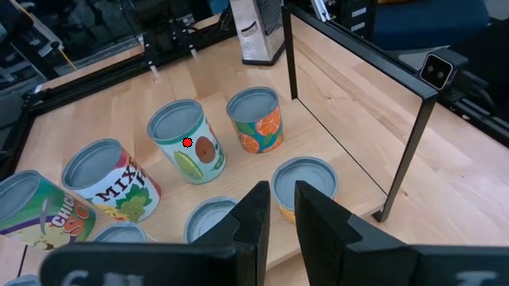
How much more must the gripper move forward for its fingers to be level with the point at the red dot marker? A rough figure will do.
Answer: about 157 mm
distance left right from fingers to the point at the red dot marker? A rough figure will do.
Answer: left: 83 mm
